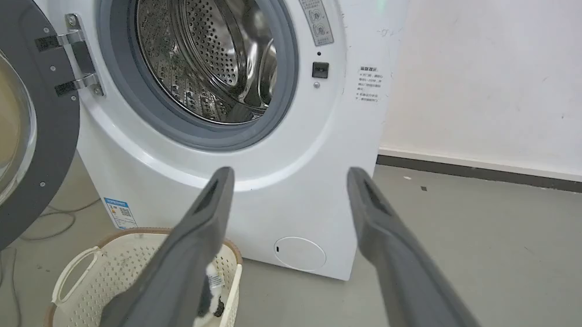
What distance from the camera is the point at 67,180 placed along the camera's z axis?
98.4cm

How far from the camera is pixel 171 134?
0.540 m

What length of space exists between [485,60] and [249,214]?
76.5 centimetres

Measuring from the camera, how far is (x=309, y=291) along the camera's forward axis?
2.149 ft

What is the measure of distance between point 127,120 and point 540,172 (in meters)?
1.202

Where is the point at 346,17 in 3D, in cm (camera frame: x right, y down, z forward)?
(6.7, -17.7, 34.2)

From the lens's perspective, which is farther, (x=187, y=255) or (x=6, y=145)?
(x=6, y=145)

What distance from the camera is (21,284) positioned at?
25.67 inches

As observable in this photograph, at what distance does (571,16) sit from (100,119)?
112.1 cm

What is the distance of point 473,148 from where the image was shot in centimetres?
94.1

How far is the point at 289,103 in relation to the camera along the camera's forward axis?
450mm

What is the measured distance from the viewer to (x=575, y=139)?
33.32 inches

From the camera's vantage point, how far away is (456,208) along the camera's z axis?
0.879 m

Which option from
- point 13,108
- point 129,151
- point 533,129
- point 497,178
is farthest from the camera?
point 497,178

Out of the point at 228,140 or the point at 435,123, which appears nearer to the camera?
the point at 228,140

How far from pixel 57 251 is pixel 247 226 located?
0.556 metres

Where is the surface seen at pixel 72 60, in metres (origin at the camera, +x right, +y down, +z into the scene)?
(-0.374, -0.178, 0.470)

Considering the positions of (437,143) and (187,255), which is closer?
(187,255)

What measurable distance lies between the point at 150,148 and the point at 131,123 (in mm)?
60

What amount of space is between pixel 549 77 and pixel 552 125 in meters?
0.158

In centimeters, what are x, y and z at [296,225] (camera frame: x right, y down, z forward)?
(1.0, 12.5, 57.6)

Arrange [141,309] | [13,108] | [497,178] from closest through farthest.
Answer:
[141,309] < [13,108] < [497,178]

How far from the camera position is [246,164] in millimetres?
536
